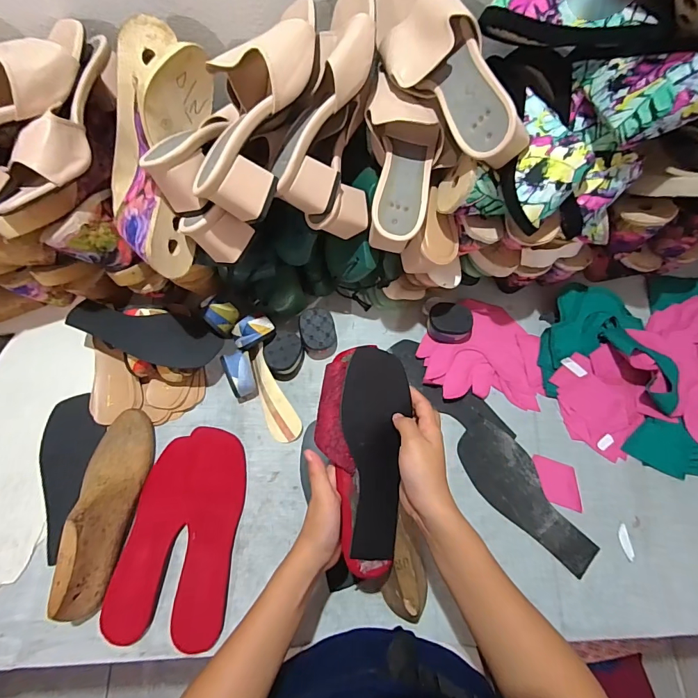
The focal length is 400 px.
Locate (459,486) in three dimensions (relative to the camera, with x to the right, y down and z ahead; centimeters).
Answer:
(14.5, 18.1, 53.3)

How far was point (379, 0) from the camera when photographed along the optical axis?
45.0 cm

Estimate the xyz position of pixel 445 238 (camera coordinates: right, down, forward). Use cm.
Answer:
(11.4, -13.2, 48.1)

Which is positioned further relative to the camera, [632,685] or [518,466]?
[632,685]

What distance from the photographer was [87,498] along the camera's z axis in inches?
18.30

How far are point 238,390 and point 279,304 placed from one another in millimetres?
136

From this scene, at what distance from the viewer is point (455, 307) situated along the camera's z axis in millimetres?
583

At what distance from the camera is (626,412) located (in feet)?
1.824

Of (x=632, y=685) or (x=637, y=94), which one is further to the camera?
(x=632, y=685)

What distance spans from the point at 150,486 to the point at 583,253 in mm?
655

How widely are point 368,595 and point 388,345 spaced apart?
0.328 meters

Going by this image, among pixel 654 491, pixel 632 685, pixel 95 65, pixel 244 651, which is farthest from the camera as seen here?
pixel 632 685

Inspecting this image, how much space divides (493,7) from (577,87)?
5.20 inches

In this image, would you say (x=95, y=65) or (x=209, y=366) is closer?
(x=95, y=65)

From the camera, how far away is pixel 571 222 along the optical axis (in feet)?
1.524

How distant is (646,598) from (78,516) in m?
0.670

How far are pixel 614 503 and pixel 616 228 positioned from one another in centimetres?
35.1

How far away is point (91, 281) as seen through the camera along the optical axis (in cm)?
54.4

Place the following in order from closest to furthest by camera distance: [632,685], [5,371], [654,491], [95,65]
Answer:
[95,65] < [654,491] < [5,371] < [632,685]

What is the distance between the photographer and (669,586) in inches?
19.42

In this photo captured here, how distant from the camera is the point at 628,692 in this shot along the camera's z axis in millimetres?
1046

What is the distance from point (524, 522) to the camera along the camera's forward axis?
517mm

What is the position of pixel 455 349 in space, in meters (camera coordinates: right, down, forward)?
(0.155, 0.001, 0.586)
